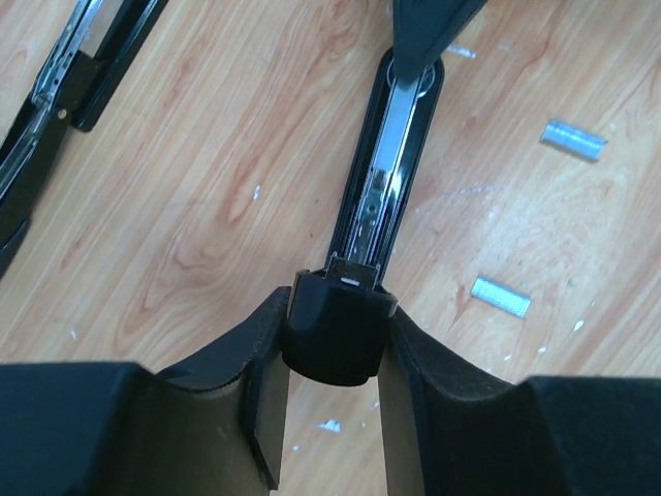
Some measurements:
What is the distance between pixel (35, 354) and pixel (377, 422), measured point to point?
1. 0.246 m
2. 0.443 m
1
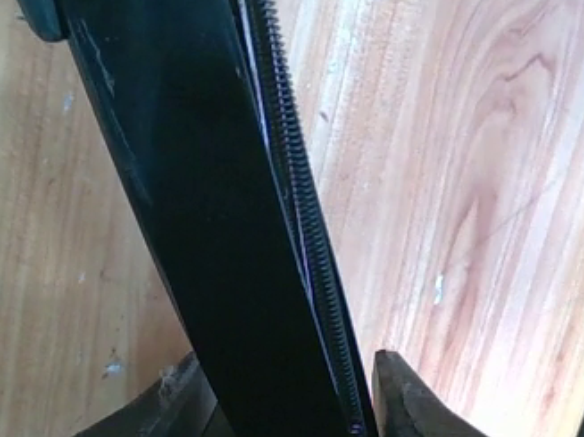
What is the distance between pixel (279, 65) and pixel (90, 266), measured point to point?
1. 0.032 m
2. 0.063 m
2
